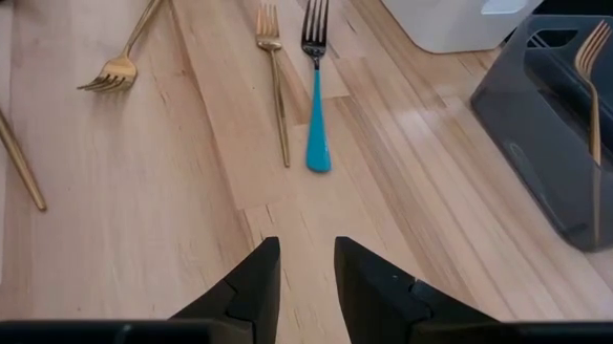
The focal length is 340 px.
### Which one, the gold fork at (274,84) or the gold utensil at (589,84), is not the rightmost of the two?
The gold fork.

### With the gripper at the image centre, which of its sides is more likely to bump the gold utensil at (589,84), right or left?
Right.

